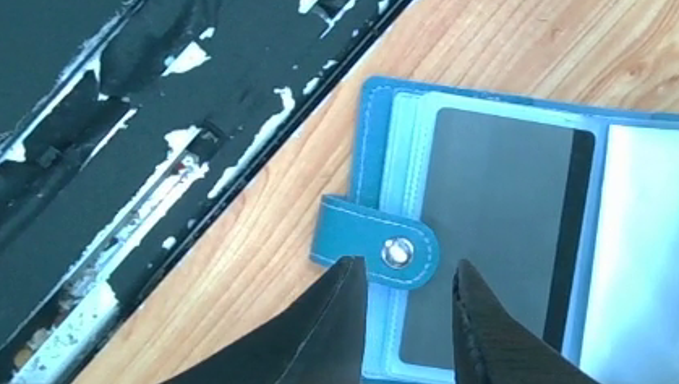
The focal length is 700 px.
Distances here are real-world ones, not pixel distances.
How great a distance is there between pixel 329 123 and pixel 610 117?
95mm

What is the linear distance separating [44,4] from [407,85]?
0.396ft

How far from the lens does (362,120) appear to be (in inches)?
9.16

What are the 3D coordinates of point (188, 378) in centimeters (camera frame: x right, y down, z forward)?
(-1.8, 2.3, 8.9)

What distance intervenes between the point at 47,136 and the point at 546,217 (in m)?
0.166

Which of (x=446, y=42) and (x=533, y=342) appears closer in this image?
(x=533, y=342)

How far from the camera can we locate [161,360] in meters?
0.244

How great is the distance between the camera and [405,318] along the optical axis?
22.9 centimetres

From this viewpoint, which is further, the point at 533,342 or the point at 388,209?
the point at 388,209

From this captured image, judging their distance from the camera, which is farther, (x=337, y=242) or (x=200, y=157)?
(x=200, y=157)

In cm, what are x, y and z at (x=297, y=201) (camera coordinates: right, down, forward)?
(-1.3, 0.3, 24.1)

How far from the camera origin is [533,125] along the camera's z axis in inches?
8.81

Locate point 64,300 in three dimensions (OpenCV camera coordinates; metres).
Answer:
(-0.090, 0.036, 0.245)

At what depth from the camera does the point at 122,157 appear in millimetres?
243

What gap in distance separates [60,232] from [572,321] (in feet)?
0.567

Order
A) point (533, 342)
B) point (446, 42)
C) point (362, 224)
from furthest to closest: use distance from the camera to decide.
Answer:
point (446, 42), point (362, 224), point (533, 342)

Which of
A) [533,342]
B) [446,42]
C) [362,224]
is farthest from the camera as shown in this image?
[446,42]

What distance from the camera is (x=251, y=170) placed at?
0.242 metres

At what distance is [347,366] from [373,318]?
4.22 inches

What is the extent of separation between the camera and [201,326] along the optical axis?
24.3cm

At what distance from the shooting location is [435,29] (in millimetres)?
237

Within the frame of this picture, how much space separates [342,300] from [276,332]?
19mm

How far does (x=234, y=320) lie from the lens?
9.56 inches
